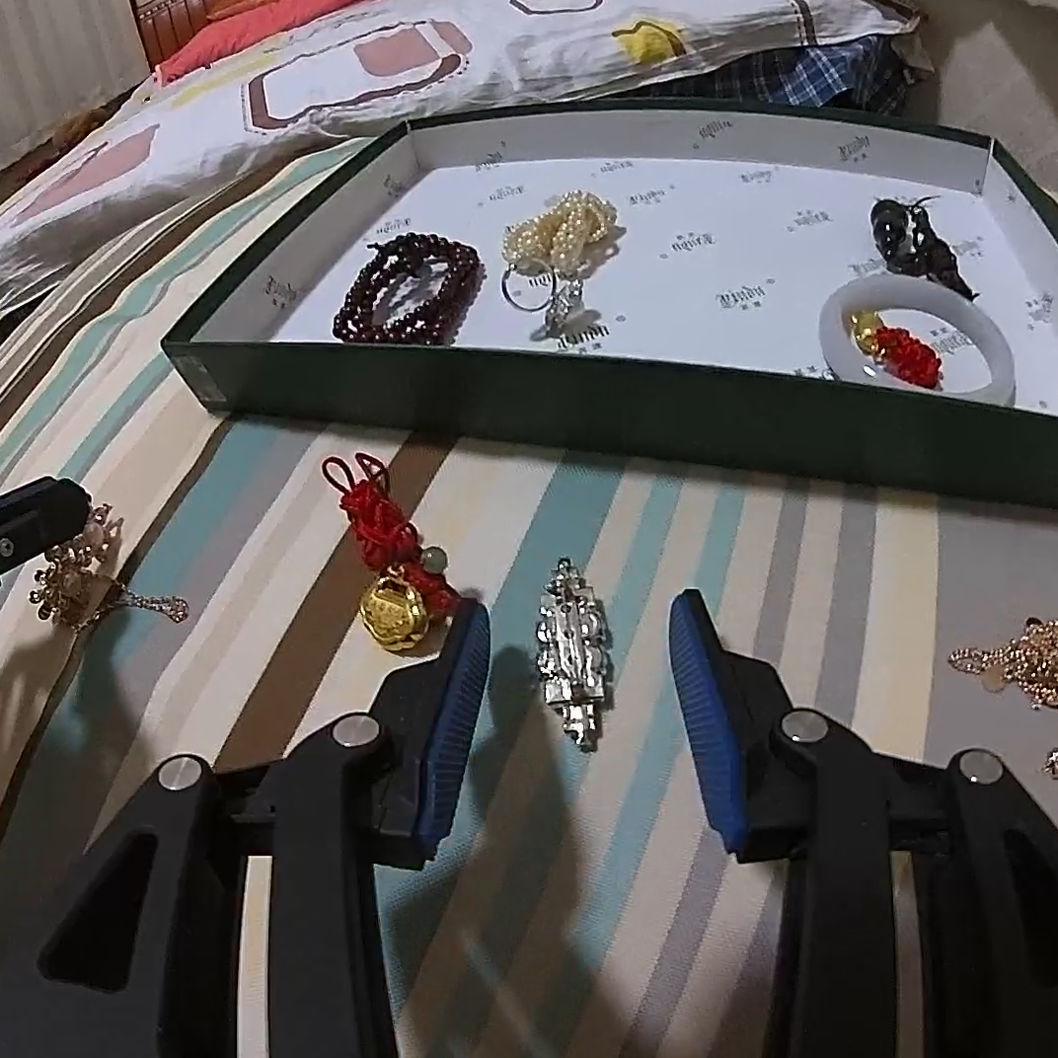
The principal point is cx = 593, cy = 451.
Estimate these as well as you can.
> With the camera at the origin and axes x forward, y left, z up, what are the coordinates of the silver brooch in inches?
(4.9, 0.0, -1.6)
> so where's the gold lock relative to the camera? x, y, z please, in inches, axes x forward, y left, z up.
(5.5, 1.8, -0.8)
